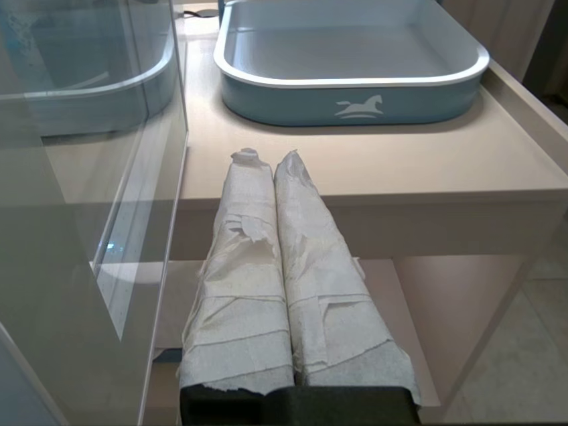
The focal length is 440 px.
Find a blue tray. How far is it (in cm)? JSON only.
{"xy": [353, 99], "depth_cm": 50.9}
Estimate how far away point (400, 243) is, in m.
0.487
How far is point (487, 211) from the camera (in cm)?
45.6
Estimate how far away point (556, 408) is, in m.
1.132
